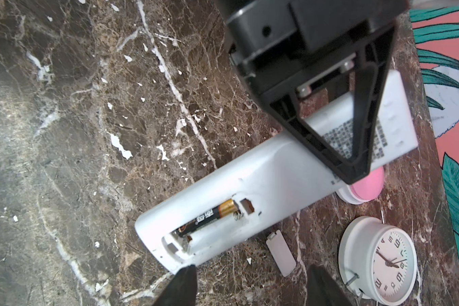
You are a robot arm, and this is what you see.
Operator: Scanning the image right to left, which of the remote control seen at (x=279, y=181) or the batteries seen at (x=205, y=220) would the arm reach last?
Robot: The batteries.
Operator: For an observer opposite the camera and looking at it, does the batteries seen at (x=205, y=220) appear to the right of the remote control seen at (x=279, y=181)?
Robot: Yes.
